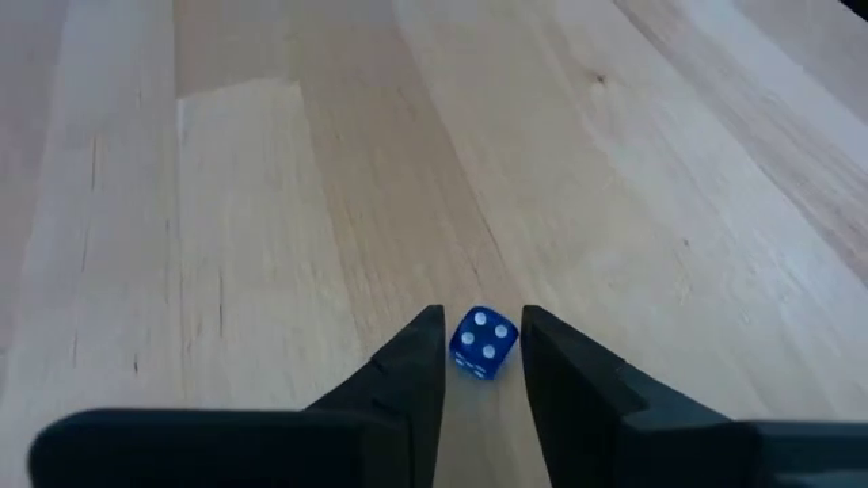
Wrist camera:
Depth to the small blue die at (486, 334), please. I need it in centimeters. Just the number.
11.3

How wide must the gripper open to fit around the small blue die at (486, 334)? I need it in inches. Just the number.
0.6

